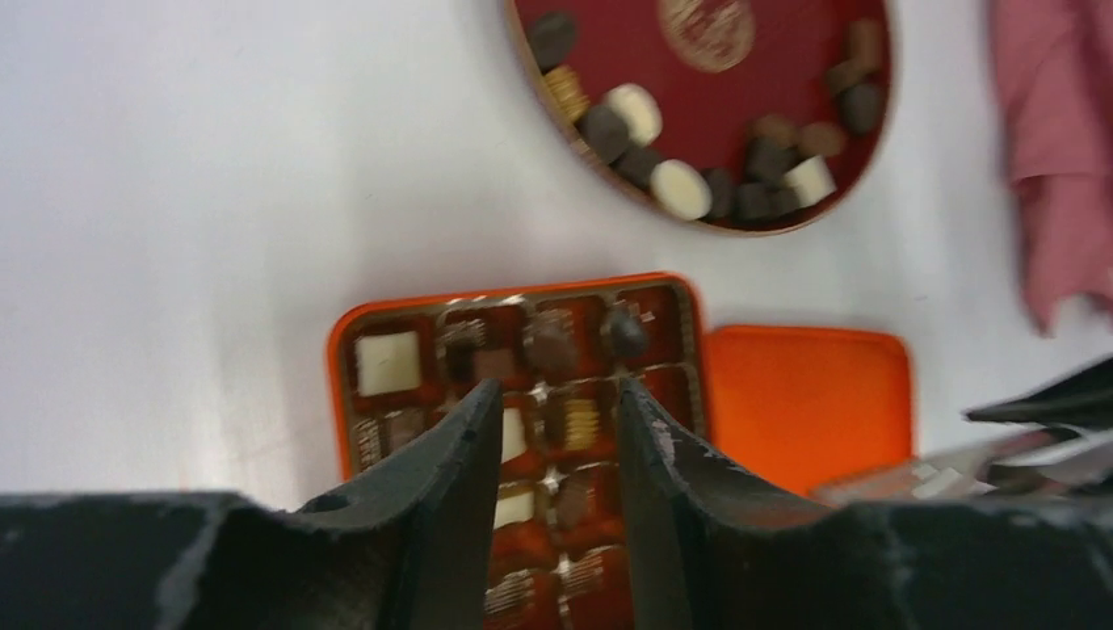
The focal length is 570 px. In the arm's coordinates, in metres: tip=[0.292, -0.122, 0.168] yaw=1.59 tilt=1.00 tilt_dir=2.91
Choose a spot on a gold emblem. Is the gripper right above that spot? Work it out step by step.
Gold emblem: pixel (705, 25)
Going straight down, the gripper lands at: (451, 373)
Gap right in the picture: about 0.161 m
Gap up in the picture: about 0.224 m
Picture right, in the arm's axes = (cos(yaw), sin(yaw)) = (cos(1.59), sin(1.59)) = (-0.019, 1.000)
Picture up, in the arm's axes = (-sin(yaw), cos(yaw)) = (-1.000, -0.019)
Move = gap right * picture right + gap up * picture up = 0.161 * (-0.019, 1.000) + 0.224 * (-1.000, -0.019) = (-0.227, 0.157) m
Target = tip + move = (0.292, -0.122) + (-0.227, 0.157) = (0.065, 0.035) m
Distance to move = sqrt((-0.227)^2 + 0.157^2) = 0.276 m
Lined up (within 0.02 m)? 0.276 >= 0.02, so no
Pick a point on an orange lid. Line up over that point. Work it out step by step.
Orange lid: pixel (809, 386)
Going straight down, the gripper lands at: (451, 373)
Gap right in the picture: about 0.246 m
Gap up in the picture: about -0.013 m
Picture right, in the arm's axes = (cos(yaw), sin(yaw)) = (cos(1.59), sin(1.59)) = (-0.019, 1.000)
Picture up, in the arm's axes = (-sin(yaw), cos(yaw)) = (-1.000, -0.019)
Move = gap right * picture right + gap up * picture up = 0.246 * (-0.019, 1.000) + (-0.013) * (-1.000, -0.019) = (0.008, 0.246) m
Target = tip + move = (0.292, -0.122) + (0.008, 0.246) = (0.300, 0.124) m
Distance to move = sqrt(0.008^2 + 0.246^2) = 0.246 m
Lined up to begin with (within 0.02 m)? 0.246 >= 0.02, so no
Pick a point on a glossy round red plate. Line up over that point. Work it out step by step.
Glossy round red plate: pixel (713, 95)
Going straight down, the gripper lands at: (451, 373)
Gap right in the picture: about 0.166 m
Gap up in the picture: about 0.179 m
Picture right, in the arm's axes = (cos(yaw), sin(yaw)) = (cos(1.59), sin(1.59)) = (-0.019, 1.000)
Picture up, in the arm's axes = (-sin(yaw), cos(yaw)) = (-1.000, -0.019)
Move = gap right * picture right + gap up * picture up = 0.166 * (-0.019, 1.000) + 0.179 * (-1.000, -0.019) = (-0.182, 0.163) m
Target = tip + move = (0.292, -0.122) + (-0.182, 0.163) = (0.110, 0.041) m
Distance to move = sqrt((-0.182)^2 + 0.163^2) = 0.244 m
Lined up to begin with (within 0.02 m)? 0.244 >= 0.02, so no
